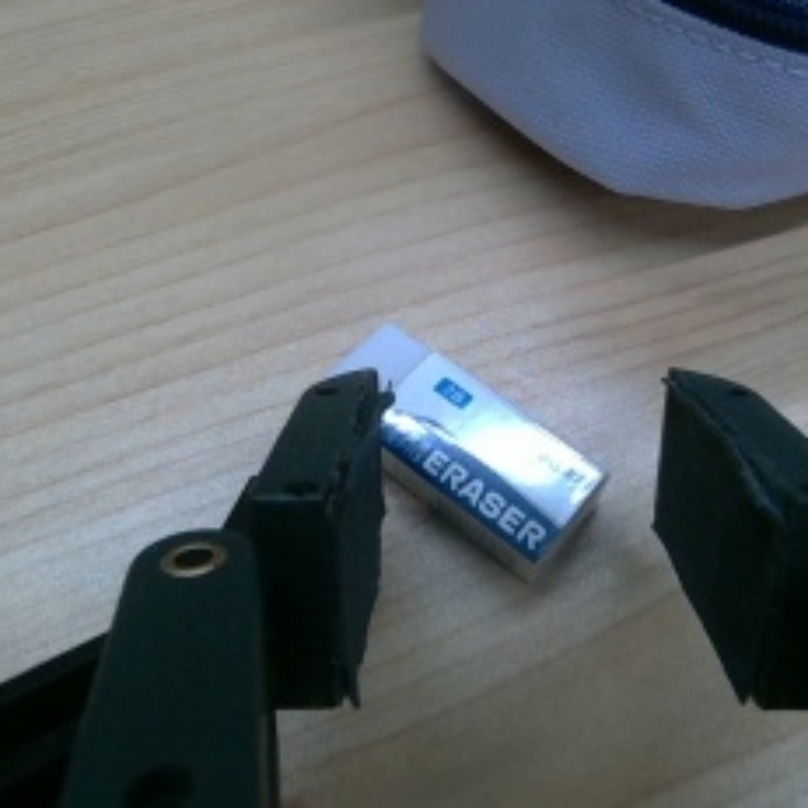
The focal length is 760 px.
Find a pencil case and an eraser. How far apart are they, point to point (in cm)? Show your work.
Pencil case: at (788, 75), depth ≈ 10.5 cm
Eraser: at (477, 473), depth ≈ 10.7 cm
Difference across the image ≈ 7.0 cm
Depth difference = 10.7 - 10.5 = 0.2 cm
Straight-line distance = sqrt(difference across the image^2 + depth difference^2) = sqrt(7.0^2 + 0.2^2) = 7.0 cm
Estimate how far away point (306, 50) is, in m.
0.173
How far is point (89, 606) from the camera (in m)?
0.109
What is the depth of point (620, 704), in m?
0.103
